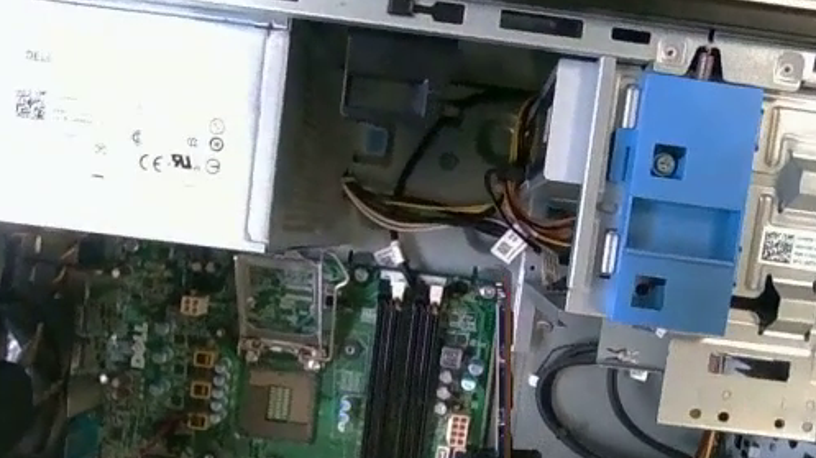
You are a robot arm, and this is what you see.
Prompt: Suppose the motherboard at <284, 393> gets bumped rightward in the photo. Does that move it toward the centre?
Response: yes

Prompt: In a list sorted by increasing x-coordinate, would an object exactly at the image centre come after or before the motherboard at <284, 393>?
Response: after

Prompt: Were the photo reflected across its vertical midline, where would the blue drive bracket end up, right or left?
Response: left

